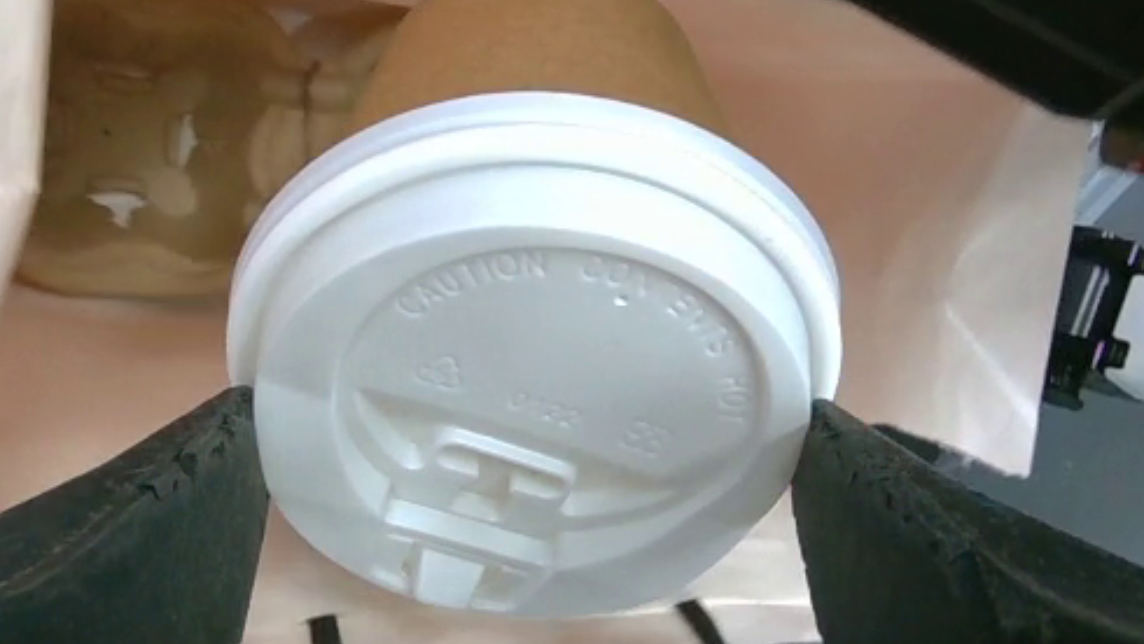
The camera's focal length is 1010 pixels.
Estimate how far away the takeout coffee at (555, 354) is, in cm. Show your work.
Physical size ≈ 8.1 cm
Opposite edges: (227, 354), (839, 354)
Size in the image = 839 - 227 = 612 px
Distance = focal length × physical size / size in the image = 1010 × 8.1 / 612 = 13.4 cm
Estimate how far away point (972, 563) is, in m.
0.081
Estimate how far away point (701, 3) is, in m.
0.219
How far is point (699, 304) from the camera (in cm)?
12.5
